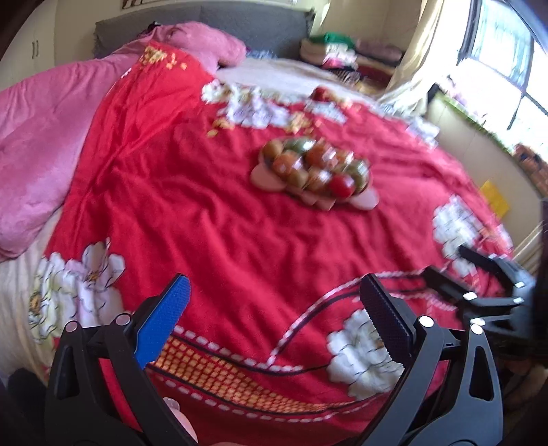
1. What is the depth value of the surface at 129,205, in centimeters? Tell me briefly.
Relative to the camera, the surface at 129,205 sits at a depth of 19 centimeters.
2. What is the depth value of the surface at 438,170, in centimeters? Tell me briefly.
Relative to the camera, the surface at 438,170 sits at a depth of 35 centimeters.
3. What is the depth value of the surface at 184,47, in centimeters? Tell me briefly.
Relative to the camera, the surface at 184,47 sits at a depth of 57 centimeters.
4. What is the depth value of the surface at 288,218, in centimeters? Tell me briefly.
Relative to the camera, the surface at 288,218 sits at a depth of 22 centimeters.
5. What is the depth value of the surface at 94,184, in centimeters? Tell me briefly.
Relative to the camera, the surface at 94,184 sits at a depth of 21 centimeters.
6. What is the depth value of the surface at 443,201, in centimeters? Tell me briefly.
Relative to the camera, the surface at 443,201 sits at a depth of 28 centimeters.
